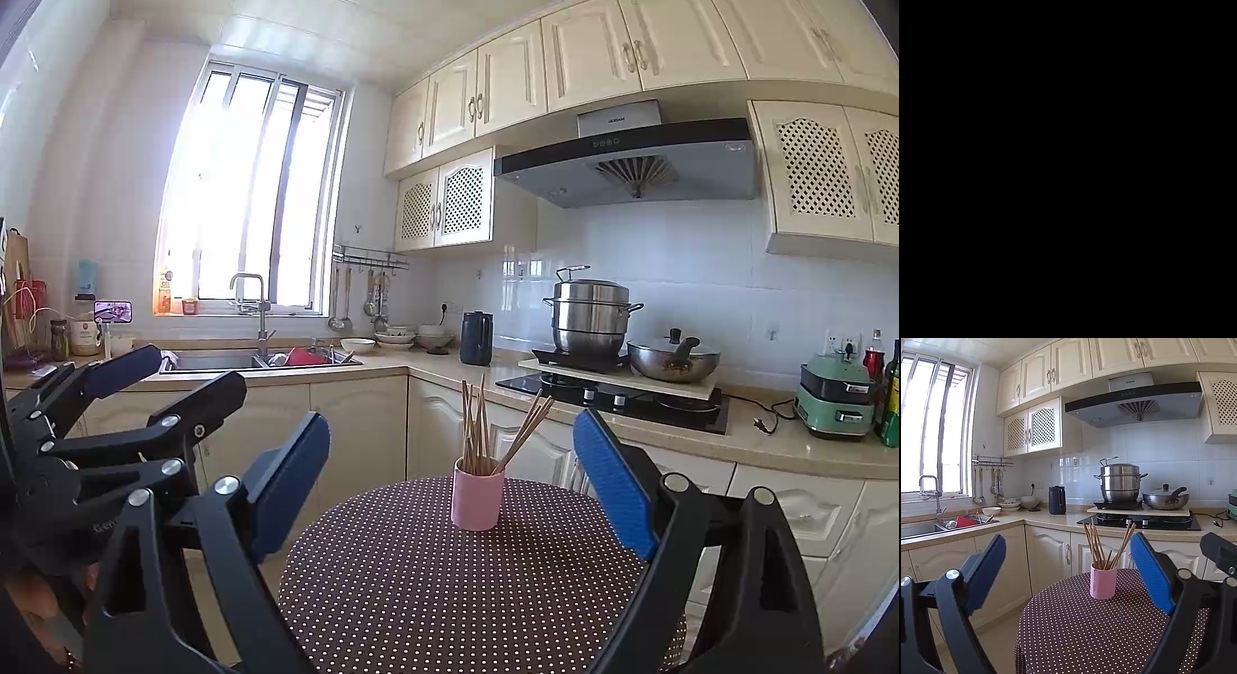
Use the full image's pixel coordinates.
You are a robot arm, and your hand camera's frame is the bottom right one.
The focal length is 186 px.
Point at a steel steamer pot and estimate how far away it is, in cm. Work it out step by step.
Location: (1119, 481)
Edge pixels: (1099, 474), (1139, 490)
Apparent size = sqrt((1139 - 1099)^2 + (490 - 474)^2) = 43 px
Real size ≈ 28.3 cm
Depth = focal length * real size / apparent size = 186 * 28.3 / 43 = 122.4 cm
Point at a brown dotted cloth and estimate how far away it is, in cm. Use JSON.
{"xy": [1081, 634], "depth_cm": 33.3}
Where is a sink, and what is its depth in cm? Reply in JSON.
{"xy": [915, 529], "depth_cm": 99.3}
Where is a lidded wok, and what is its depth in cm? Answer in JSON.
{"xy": [1165, 497], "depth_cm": 91.9}
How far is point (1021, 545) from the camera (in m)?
1.278
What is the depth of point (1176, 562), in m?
0.756
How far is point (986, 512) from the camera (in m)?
1.407
